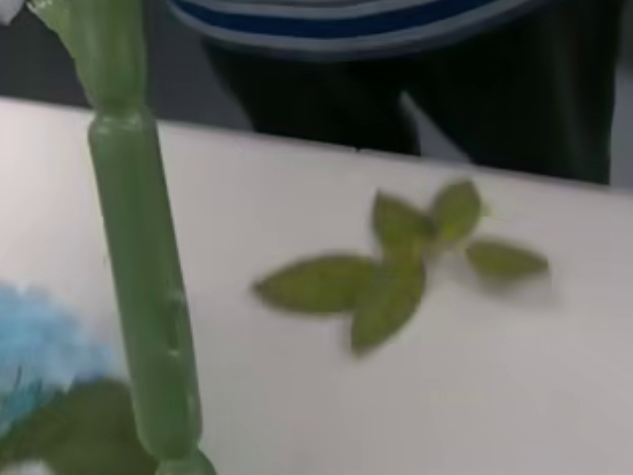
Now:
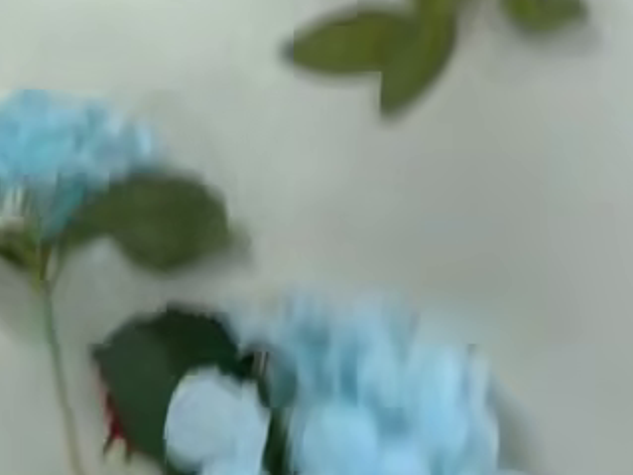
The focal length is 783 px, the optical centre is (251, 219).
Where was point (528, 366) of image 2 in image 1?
out of view
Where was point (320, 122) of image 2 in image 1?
[287, 356]
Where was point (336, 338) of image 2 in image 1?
out of view
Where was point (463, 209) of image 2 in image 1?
[433, 449]
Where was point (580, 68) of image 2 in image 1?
[542, 320]
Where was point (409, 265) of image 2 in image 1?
out of view
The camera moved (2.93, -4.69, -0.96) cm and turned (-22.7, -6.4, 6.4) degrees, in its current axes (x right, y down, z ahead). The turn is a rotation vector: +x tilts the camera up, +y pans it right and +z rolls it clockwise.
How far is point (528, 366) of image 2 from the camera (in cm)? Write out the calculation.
Same point in image 1: out of view, so can't triangulate
Estimated depth ≈ 34.7 cm
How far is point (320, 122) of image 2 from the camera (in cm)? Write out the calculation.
Same point in image 1: (287, 356)
Lens distortion: small
With the camera's turn undone = (287, 356) rotated by (22.7, 6.4, -6.4) degrees = (375, 31)
Parallax in y = 31 - 122 = -91 px
Pixels from centre = 31 - 219 = -188 px
Depth = (focal length * move down - pixels from centre * move ahead) / parallax = (783 * (-4.69) - (-188) * (-0.96)) / (-91) = (-3672.27 - 180.48) / (-91) = -3852.75 / (-91) = 42.3 cm
